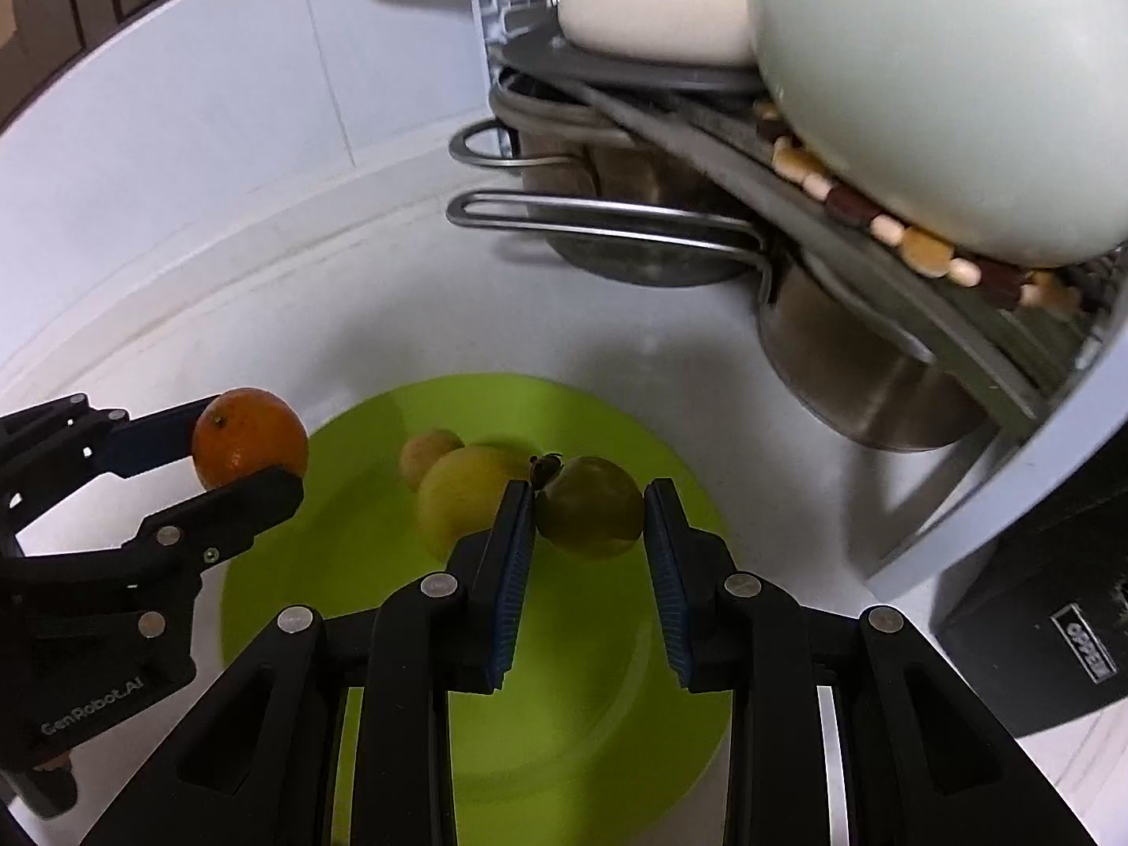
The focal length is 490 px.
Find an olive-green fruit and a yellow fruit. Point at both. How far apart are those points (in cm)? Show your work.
Olive-green fruit: at (590, 506), depth ≈ 11.1 cm
Yellow fruit: at (463, 498), depth ≈ 15.6 cm
Offset across the image ≈ 4.4 cm
Depth offset = 15.6 − 11.1 = 4.5 cm
Total distance = √(offset across the image² + depth offset²) = √(4.4² + 4.5²) = 6.3 cm
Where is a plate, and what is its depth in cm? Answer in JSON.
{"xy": [661, 712], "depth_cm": 13.4}
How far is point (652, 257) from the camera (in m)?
0.272
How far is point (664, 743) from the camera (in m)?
0.125
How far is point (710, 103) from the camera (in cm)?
17.8
